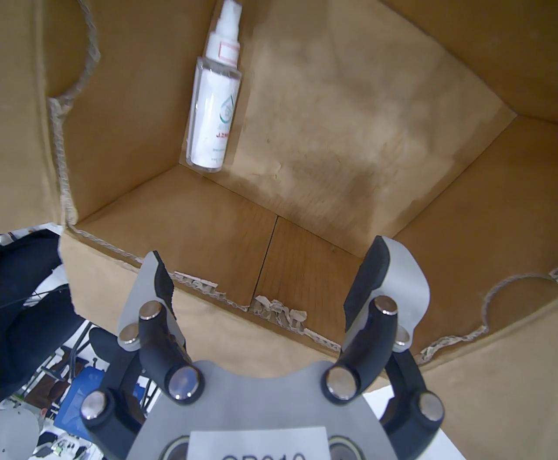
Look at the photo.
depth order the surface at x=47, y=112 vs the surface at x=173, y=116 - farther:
the surface at x=173, y=116
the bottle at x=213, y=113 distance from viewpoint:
0.195 m
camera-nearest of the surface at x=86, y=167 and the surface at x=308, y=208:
the surface at x=86, y=167
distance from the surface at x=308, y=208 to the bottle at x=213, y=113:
0.151 m
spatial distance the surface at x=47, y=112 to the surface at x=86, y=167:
0.042 m
